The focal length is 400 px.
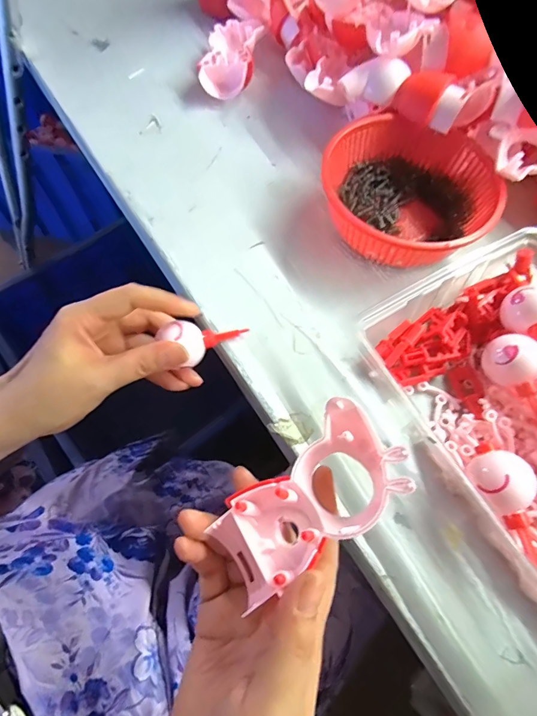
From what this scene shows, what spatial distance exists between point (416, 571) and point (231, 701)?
12.3cm

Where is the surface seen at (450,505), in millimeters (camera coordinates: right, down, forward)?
(113, 92, 251)

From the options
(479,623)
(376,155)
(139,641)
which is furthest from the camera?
(376,155)

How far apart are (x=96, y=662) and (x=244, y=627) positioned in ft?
0.49

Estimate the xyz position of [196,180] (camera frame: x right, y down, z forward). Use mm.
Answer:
(-63, -156, 354)

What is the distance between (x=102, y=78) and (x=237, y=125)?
0.15 meters

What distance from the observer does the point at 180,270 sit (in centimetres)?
31.5

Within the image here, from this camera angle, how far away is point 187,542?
0.20 meters

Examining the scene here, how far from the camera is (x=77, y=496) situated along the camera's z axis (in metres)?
0.43

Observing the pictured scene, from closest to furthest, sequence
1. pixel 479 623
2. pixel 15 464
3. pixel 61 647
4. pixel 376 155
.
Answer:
1. pixel 479 623
2. pixel 61 647
3. pixel 376 155
4. pixel 15 464

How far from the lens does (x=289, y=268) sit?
32.4cm

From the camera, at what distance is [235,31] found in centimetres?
41.9

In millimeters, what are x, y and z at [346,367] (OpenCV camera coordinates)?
(56, 7, 289)

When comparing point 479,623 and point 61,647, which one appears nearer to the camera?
point 479,623

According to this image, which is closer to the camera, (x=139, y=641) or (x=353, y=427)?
(x=353, y=427)

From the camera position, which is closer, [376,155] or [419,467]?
[419,467]

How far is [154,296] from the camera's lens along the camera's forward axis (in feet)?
0.86

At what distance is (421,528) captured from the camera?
0.24m

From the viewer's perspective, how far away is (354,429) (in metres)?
0.20

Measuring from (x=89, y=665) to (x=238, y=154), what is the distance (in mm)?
420

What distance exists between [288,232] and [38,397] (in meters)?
0.22

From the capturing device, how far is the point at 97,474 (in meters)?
0.46

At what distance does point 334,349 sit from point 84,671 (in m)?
0.28
